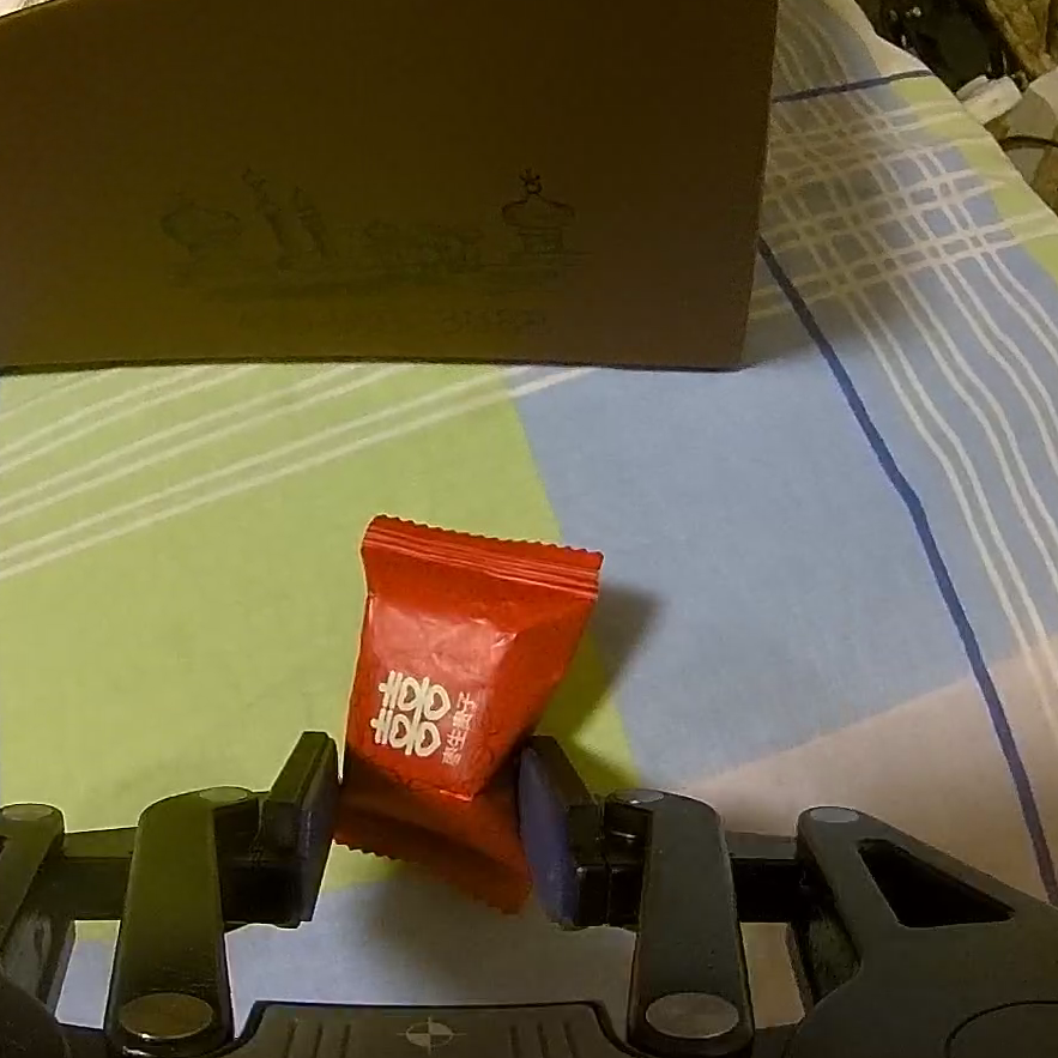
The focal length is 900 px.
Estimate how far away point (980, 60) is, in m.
0.567
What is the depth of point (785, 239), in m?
0.210
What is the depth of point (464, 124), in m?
0.140
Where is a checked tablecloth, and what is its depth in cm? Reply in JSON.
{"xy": [216, 552], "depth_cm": 21.2}
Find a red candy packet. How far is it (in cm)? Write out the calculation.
Pixel: (459, 672)
Edges: (429, 862), (485, 537)
Span in the image = √((485 − 429)² + (862 − 537)²) = 330 px
Real span ≈ 5.3 cm
Depth = focal length × real span / span in the image = 900 × 5.3 / 330 = 14.5 cm
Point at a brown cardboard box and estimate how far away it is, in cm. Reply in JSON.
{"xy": [252, 192], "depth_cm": 16.4}
